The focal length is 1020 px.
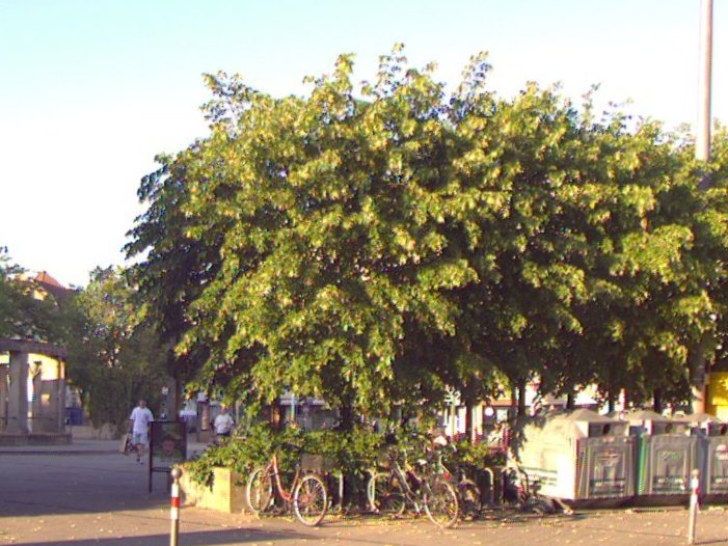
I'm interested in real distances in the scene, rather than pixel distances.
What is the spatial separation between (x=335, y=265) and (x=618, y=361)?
7.17 m

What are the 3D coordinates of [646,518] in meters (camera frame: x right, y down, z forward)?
(4.09, 3.53, 16.04)

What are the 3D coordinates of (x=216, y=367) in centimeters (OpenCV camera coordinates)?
(-233, 143, 1611)

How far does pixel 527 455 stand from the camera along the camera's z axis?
17.9 m

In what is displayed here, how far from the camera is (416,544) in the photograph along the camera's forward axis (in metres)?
12.0

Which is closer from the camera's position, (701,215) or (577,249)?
(577,249)

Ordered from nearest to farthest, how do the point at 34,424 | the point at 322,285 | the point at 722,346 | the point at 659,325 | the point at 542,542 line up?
1. the point at 542,542
2. the point at 322,285
3. the point at 659,325
4. the point at 722,346
5. the point at 34,424

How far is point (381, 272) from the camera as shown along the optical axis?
16.5 meters

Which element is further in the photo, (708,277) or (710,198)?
(710,198)

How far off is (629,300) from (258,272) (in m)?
7.80

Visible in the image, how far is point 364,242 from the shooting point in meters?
16.2

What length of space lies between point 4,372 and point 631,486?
2207 cm

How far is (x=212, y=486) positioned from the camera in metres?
15.5

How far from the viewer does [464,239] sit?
1711 cm

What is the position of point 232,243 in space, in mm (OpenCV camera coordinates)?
(-2091, -460, 16281)

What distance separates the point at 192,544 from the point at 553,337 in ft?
30.6

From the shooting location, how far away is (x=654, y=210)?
2029 cm

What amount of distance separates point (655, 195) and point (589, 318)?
2843 millimetres

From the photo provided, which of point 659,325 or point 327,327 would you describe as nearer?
point 327,327

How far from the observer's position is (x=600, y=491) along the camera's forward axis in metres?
17.8

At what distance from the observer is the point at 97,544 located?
35.5ft

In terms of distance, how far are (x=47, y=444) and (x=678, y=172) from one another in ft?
61.4

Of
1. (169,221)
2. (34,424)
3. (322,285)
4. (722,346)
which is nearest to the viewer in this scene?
(322,285)
